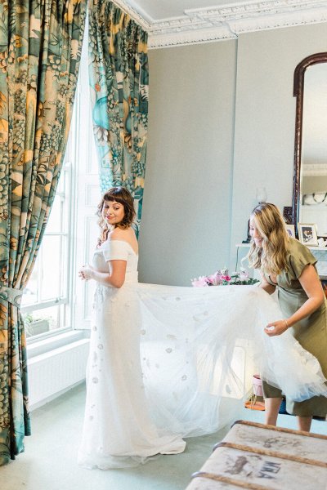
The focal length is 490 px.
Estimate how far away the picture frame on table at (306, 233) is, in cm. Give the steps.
Endpoints: (308, 223), (308, 246)
True size: about 20.0 cm
Size in the image = 246 - 223 = 23 px
Distance from the camera = focal length * true size / size in the image = 490 * 20.0 / 23 = 426.1 cm
